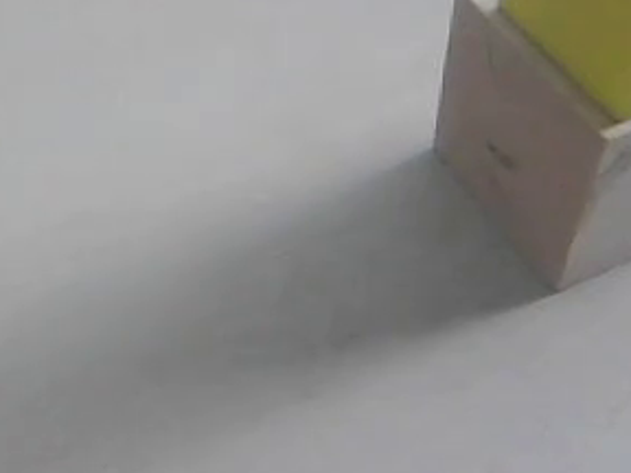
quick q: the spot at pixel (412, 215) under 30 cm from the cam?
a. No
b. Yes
a
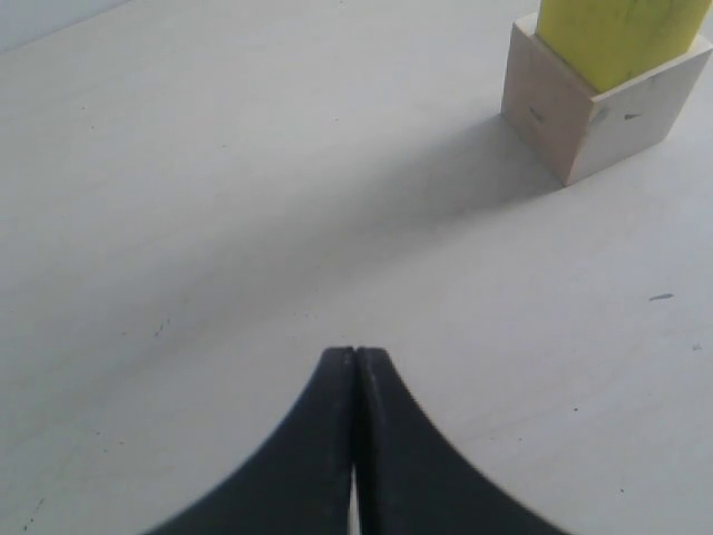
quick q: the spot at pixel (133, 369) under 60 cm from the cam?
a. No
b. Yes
b
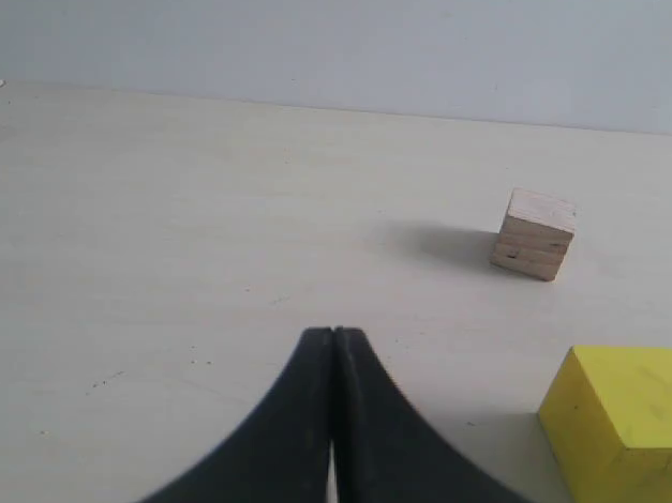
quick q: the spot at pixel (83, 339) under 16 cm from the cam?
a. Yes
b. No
b
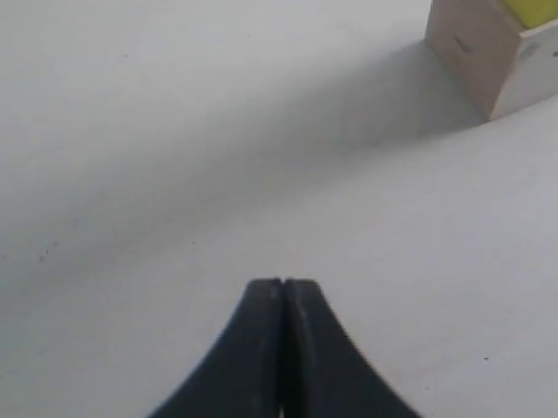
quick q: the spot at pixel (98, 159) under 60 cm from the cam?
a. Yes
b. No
a
